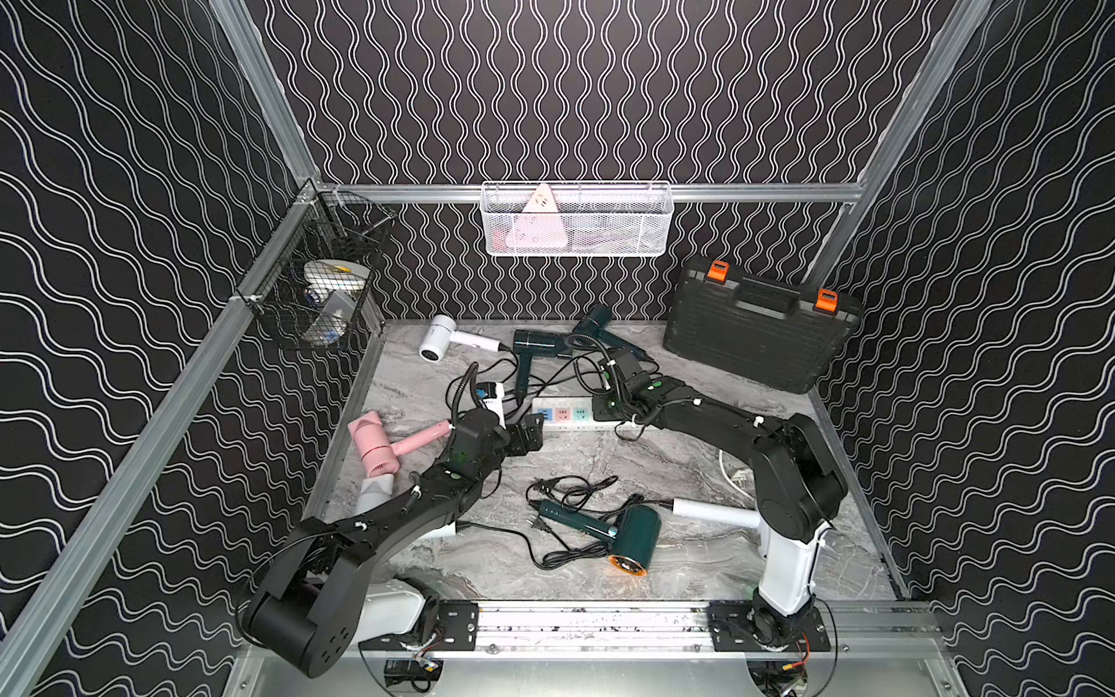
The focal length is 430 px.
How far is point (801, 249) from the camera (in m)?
1.085
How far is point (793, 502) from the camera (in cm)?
49.9
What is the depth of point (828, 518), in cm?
55.0
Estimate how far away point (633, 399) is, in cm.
69.6
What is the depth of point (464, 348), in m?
1.166
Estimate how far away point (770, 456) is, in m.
0.496
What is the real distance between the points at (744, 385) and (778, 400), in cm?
8.7
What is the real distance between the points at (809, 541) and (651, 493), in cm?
41.4
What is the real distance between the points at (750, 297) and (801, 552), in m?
0.573
